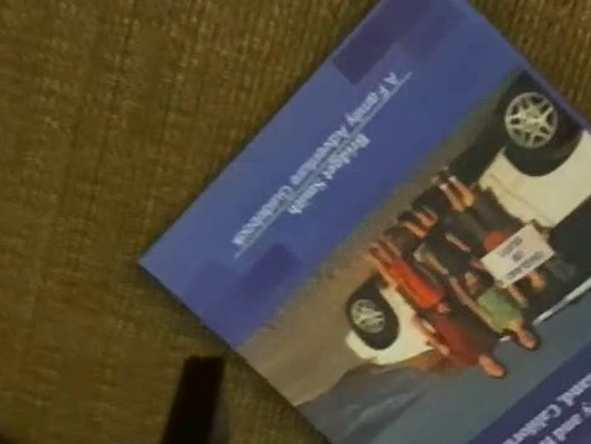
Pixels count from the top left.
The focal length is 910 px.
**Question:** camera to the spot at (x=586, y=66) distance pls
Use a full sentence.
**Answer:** From where the picture was taken, the spot at (x=586, y=66) is about 350 millimeters away.

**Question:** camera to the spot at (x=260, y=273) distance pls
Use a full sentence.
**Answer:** From where the picture was taken, the spot at (x=260, y=273) is about 355 millimeters away.

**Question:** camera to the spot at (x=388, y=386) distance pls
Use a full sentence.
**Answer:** From where the picture was taken, the spot at (x=388, y=386) is about 354 millimeters away.

